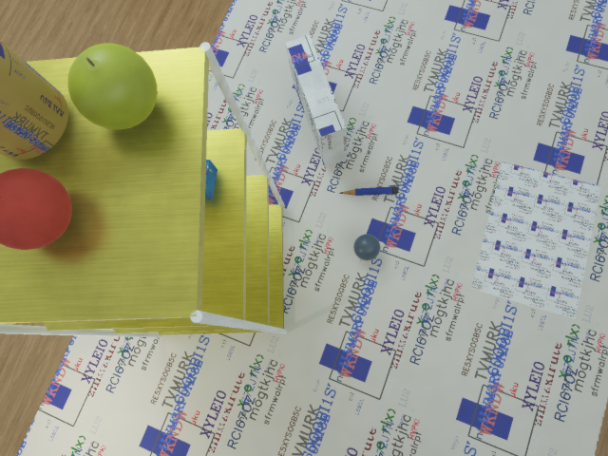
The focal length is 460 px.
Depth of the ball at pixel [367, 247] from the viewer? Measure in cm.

95.0 cm

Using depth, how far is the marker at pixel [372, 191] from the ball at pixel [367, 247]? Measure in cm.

14.2 cm

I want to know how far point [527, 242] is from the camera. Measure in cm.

97.7 cm

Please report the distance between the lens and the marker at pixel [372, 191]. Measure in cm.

102.0 cm

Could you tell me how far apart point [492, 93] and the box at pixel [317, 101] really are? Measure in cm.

43.9 cm

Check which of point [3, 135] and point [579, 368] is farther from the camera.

point [579, 368]

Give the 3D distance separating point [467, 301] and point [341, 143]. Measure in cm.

42.4 cm

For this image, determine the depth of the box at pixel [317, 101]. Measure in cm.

92.3 cm

